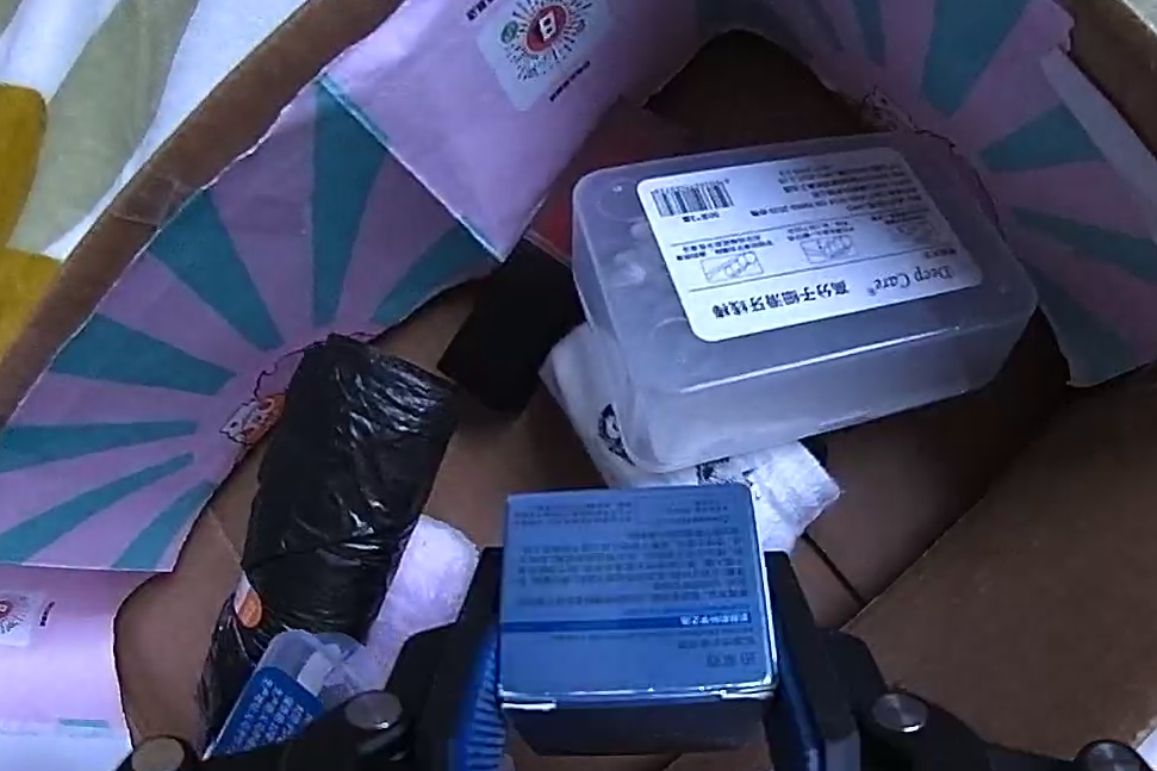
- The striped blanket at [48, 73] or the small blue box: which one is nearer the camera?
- the small blue box
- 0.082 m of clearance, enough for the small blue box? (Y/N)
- Y
